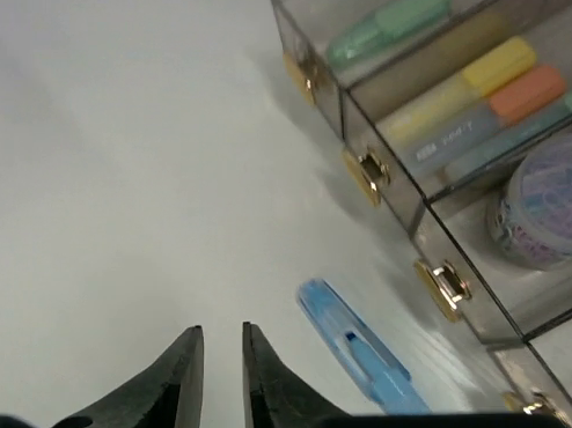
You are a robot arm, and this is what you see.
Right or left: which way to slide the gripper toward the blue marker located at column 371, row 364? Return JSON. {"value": "right"}
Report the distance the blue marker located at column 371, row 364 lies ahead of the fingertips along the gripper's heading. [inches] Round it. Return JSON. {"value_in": 2}
